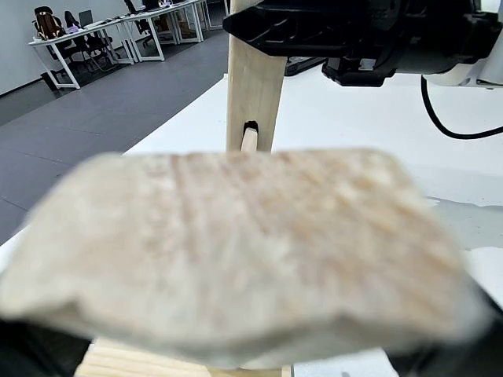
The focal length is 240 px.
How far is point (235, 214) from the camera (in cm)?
6.1
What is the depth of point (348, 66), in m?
0.147
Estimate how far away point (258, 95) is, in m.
0.156
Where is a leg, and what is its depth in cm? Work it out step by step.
Pixel: (255, 74)
Edges: (228, 93), (280, 95)
Size in the image = sqrt((280 - 228)^2 + (95 - 93)^2) = 52 px
Physical size ≈ 3.4 cm
Distance from the camera = focal length * physical size / size in the image = 240 * 3.4 / 52 = 15.7 cm
